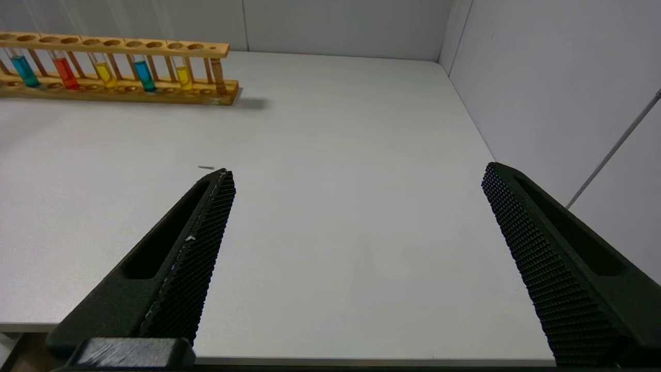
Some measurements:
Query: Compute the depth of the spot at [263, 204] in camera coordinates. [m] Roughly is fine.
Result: 0.38 m
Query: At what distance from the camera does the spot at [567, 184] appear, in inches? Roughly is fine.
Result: 14 in
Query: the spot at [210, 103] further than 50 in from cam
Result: no
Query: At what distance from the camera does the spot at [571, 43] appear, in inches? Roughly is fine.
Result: 15 in
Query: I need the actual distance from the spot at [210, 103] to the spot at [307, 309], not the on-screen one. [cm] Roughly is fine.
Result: 41 cm
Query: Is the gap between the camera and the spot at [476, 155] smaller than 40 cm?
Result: no
